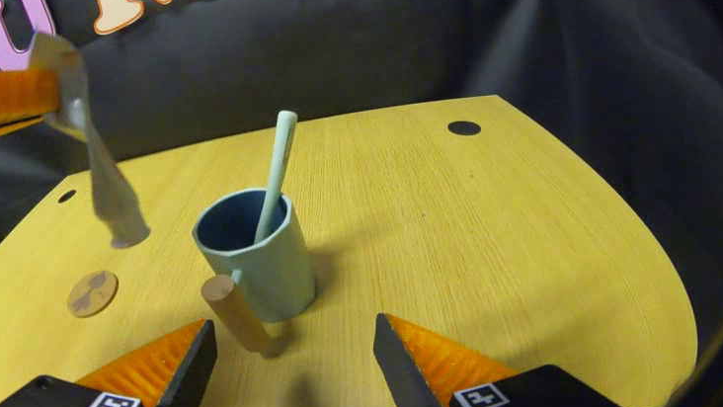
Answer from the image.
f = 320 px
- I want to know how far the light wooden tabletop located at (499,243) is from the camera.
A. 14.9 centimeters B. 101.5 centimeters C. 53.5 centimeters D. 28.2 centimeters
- D. 28.2 centimeters
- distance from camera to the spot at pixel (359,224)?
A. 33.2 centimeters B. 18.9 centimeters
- A. 33.2 centimeters
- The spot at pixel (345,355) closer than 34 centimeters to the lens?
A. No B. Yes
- B. Yes
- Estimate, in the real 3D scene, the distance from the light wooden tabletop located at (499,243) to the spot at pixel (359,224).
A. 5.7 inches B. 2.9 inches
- A. 5.7 inches
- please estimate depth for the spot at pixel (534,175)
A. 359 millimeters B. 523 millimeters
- A. 359 millimeters
